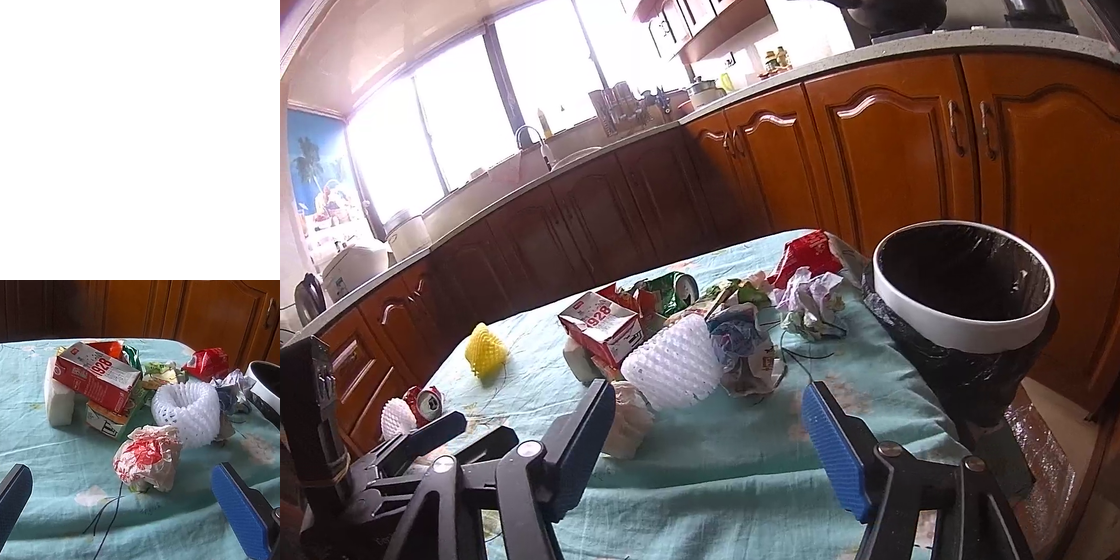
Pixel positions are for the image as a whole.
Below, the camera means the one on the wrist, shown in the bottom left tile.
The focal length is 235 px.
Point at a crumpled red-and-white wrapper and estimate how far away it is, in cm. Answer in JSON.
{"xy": [149, 457], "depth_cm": 19.7}
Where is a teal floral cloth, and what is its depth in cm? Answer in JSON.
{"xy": [5, 406], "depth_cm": 30.4}
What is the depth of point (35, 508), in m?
0.183
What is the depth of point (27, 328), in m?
1.468
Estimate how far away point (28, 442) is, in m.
0.259
